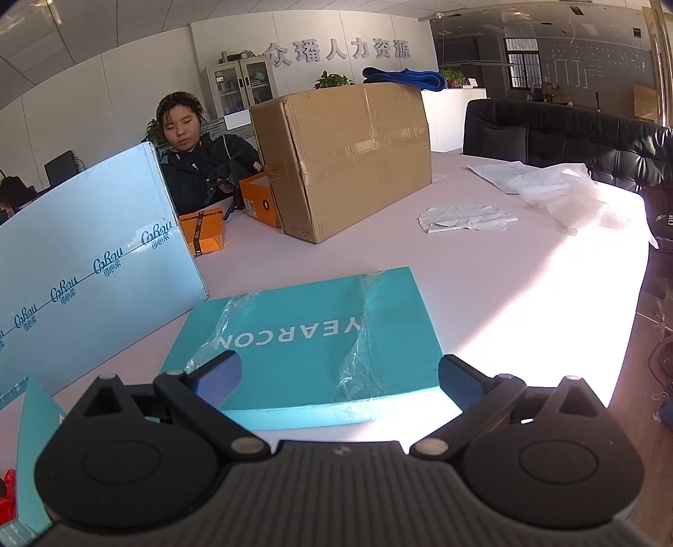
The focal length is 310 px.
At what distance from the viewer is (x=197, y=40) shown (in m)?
2.727

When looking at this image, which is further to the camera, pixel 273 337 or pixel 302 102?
pixel 302 102

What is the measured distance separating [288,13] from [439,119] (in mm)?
2650

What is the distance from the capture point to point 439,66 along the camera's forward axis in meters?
5.099

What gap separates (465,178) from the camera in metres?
0.779

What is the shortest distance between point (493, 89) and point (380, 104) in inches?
291.96

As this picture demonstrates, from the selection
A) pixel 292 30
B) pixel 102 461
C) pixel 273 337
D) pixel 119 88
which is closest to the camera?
pixel 102 461

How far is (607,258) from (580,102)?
764.9cm

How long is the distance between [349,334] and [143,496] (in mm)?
280

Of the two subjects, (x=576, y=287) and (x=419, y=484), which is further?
(x=576, y=287)

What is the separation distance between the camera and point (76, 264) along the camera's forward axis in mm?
323

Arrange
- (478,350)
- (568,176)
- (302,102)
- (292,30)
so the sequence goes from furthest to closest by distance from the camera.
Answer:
(292,30)
(568,176)
(302,102)
(478,350)

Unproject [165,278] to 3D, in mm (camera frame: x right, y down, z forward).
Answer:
(-264, -1, 425)

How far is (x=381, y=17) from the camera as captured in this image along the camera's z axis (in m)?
3.923

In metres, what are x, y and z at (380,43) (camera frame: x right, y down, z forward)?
(0.686, -3.945, 4.125)

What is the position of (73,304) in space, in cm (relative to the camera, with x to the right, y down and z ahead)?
(-38.5, 3.6, 33.1)

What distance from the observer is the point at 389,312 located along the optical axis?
326 mm

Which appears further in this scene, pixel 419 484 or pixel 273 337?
pixel 273 337

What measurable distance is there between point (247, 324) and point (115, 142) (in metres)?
3.793

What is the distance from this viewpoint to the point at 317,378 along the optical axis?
270 mm

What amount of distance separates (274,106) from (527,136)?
1889 mm

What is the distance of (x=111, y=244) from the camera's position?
1.160 feet

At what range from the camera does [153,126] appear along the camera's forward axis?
2.780 metres
